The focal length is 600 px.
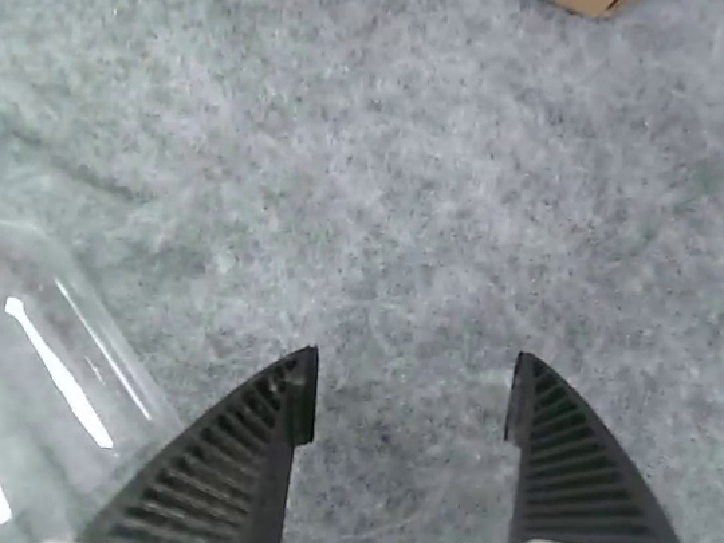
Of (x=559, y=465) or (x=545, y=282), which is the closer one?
(x=559, y=465)

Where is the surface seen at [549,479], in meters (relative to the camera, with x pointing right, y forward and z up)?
(0.029, 0.094, -0.033)

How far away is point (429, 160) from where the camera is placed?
143 millimetres

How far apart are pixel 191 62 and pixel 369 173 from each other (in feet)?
0.157

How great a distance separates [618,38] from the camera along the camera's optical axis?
15.0 centimetres

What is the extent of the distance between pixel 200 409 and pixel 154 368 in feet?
0.044

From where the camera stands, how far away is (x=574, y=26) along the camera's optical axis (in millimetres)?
149

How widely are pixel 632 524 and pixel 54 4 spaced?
6.06 inches

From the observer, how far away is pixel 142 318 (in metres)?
0.134

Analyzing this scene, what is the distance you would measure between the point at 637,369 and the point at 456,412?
0.045 m

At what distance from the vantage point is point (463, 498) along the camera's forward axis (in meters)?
0.136

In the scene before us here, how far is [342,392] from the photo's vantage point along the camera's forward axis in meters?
0.136

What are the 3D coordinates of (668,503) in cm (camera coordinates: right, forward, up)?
(7.2, 14.0, -5.4)

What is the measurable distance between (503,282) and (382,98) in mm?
52

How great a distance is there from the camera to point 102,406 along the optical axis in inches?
5.20

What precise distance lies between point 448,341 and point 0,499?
101 millimetres

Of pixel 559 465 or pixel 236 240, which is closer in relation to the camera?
pixel 559 465

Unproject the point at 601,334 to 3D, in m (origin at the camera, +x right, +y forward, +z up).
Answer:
(0.057, 0.142, -0.015)

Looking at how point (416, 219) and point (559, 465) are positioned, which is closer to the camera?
point (559, 465)

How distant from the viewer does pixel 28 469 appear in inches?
5.11

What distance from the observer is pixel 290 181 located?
0.140 m
